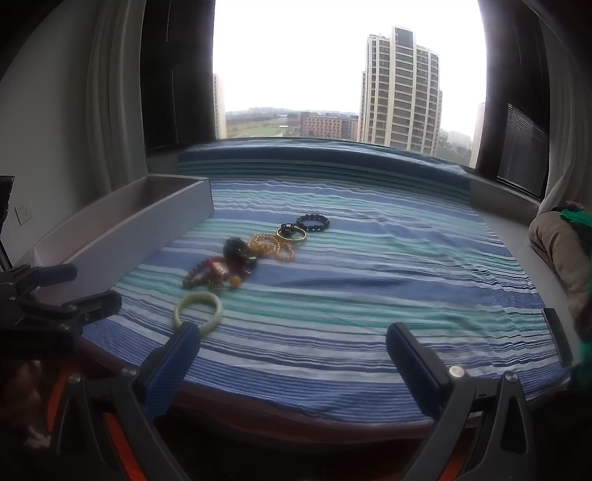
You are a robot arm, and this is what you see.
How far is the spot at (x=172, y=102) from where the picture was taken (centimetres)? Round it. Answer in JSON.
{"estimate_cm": 82}
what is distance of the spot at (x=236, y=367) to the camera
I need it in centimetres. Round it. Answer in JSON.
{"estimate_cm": 25}
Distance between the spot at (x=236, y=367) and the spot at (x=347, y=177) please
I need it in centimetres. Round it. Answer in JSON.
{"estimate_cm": 73}
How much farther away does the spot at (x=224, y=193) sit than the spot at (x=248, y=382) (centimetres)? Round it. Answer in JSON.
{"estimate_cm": 47}
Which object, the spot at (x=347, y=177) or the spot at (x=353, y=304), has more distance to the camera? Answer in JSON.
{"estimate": "spot at (x=347, y=177)"}
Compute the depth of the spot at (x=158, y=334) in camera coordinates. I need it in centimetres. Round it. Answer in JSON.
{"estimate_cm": 27}
